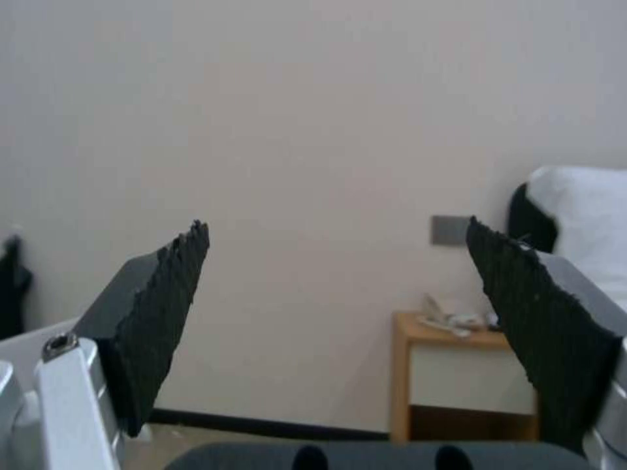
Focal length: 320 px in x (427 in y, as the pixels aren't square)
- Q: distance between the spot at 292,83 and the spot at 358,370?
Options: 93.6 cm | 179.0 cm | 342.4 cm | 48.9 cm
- 93.6 cm
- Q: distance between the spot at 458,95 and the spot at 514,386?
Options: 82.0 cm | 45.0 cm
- 82.0 cm
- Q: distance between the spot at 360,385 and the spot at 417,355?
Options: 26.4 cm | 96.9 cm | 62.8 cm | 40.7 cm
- 40.7 cm
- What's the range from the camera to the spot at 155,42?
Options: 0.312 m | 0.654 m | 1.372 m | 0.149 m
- 1.372 m
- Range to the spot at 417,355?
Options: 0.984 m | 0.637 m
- 0.984 m
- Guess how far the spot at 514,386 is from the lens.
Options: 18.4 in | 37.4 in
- 37.4 in
